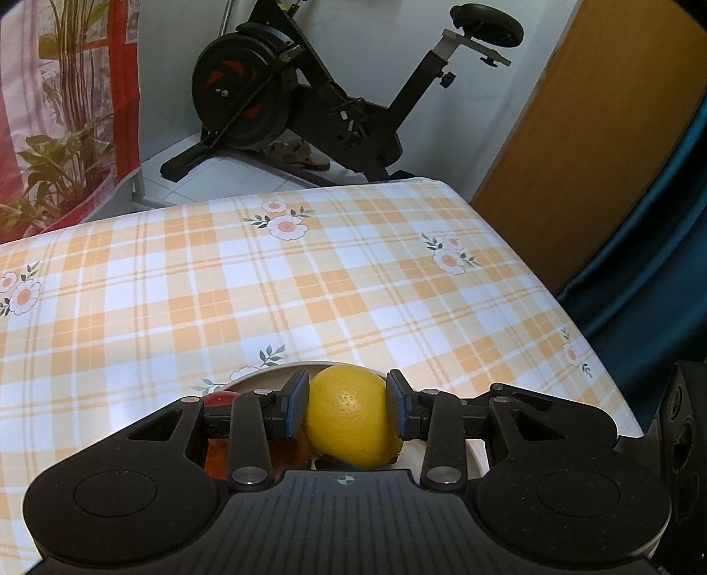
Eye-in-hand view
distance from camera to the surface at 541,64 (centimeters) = 73.9
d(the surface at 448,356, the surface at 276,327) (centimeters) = 14.0
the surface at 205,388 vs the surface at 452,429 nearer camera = surface at 452,429
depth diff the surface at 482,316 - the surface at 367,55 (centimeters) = -65.1
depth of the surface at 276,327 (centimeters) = 24.0
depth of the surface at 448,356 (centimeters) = 26.1
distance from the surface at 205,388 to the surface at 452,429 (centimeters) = 17.0
